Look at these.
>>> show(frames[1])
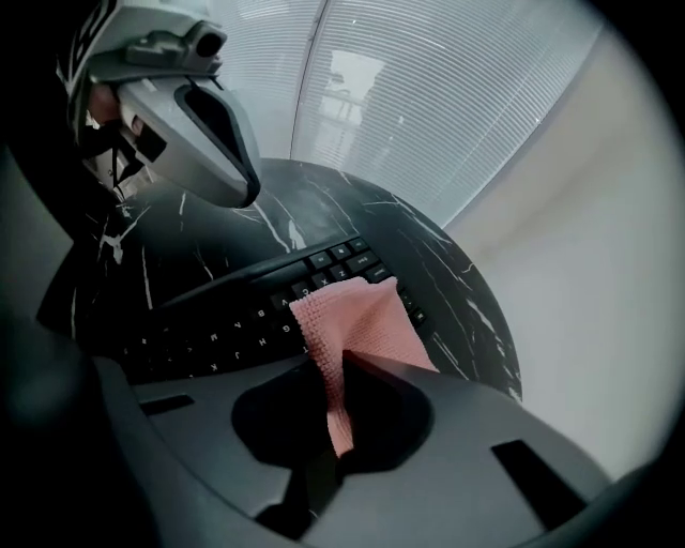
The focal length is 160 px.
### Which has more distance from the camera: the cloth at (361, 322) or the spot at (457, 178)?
spot at (457, 178)

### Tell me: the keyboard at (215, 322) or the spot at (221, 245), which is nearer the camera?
keyboard at (215, 322)

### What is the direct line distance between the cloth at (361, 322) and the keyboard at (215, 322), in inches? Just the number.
4

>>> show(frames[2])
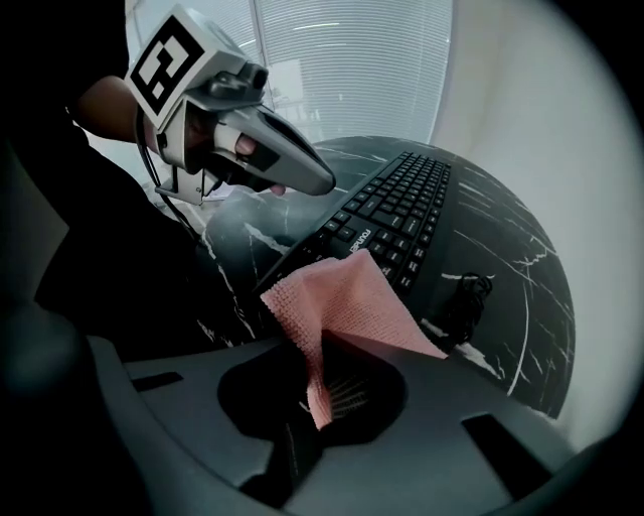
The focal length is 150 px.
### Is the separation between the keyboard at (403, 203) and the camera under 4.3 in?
no

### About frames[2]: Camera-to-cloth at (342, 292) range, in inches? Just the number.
5

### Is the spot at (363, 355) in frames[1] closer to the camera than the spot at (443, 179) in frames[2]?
yes

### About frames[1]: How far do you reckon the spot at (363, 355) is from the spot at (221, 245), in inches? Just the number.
7

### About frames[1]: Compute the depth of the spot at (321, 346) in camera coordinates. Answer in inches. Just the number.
4

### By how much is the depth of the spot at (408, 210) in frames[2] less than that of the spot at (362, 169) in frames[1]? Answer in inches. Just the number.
26

